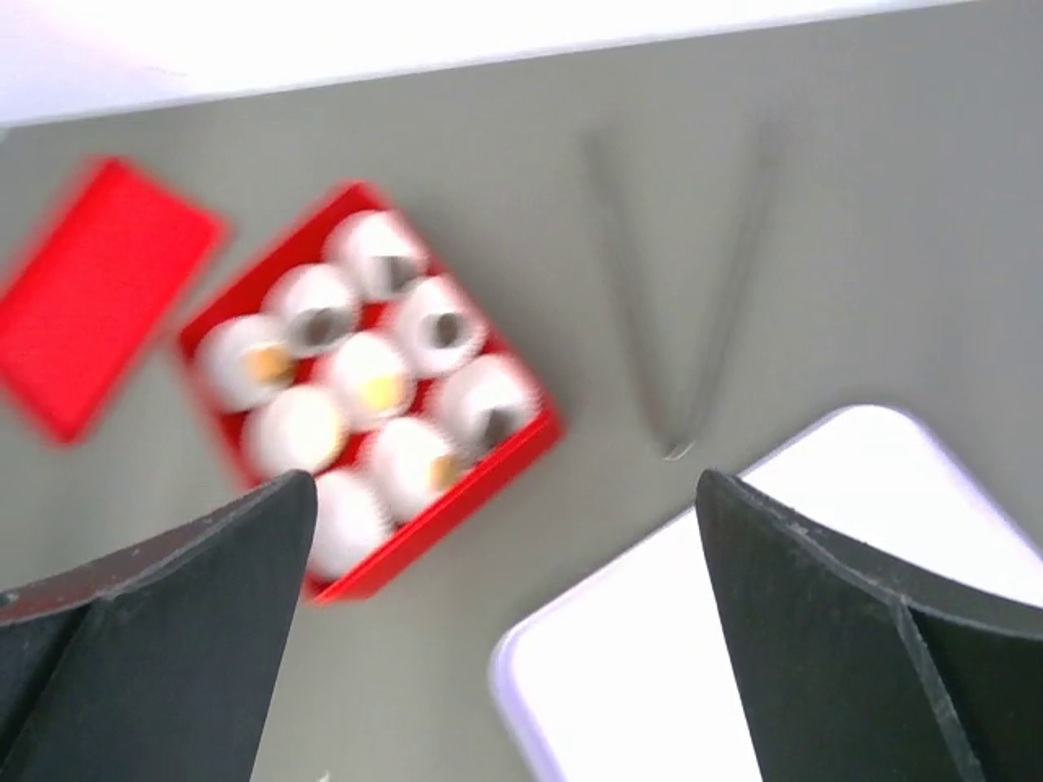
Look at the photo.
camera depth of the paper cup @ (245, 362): 512 mm
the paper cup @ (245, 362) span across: 69 mm
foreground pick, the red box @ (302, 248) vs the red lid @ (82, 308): the red box
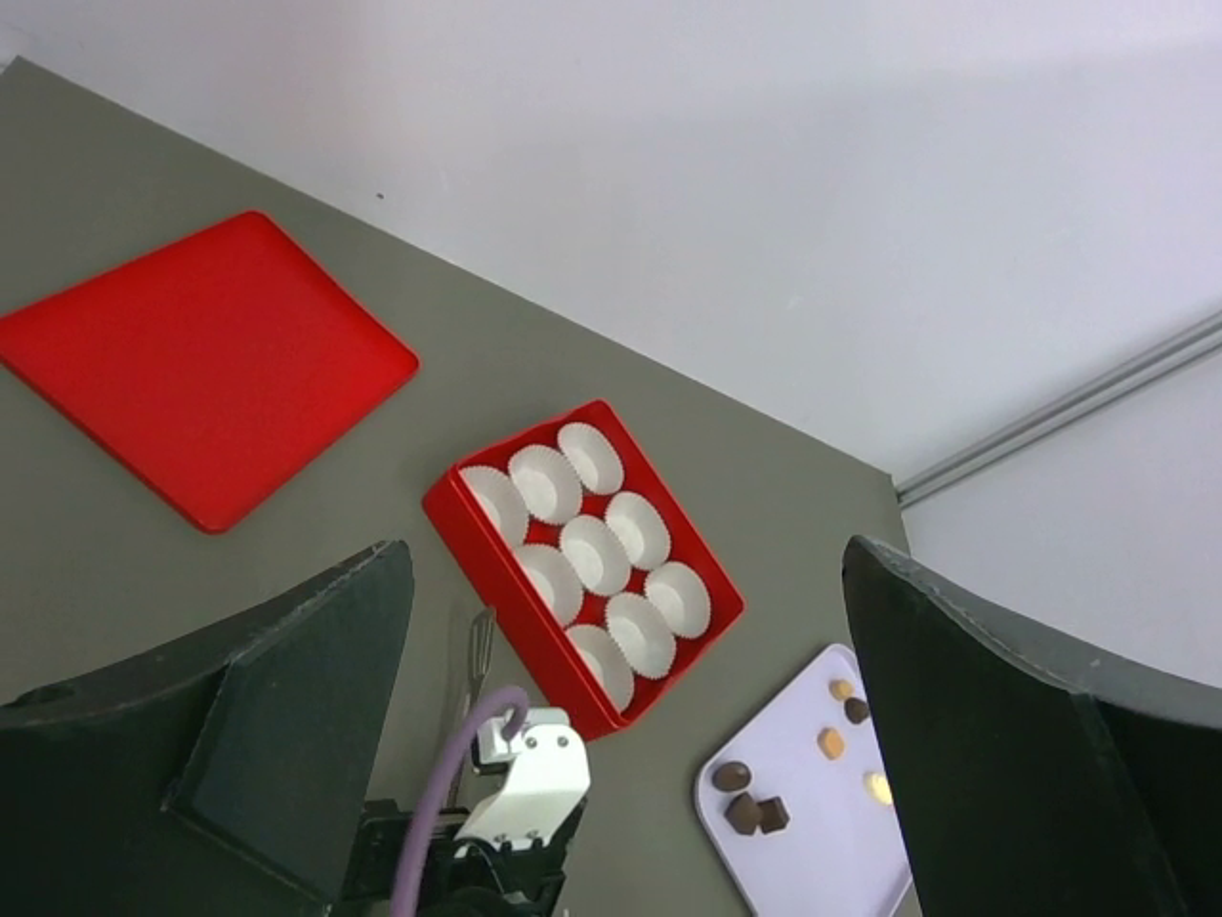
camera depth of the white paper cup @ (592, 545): 677 mm
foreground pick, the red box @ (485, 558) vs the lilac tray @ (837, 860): the red box
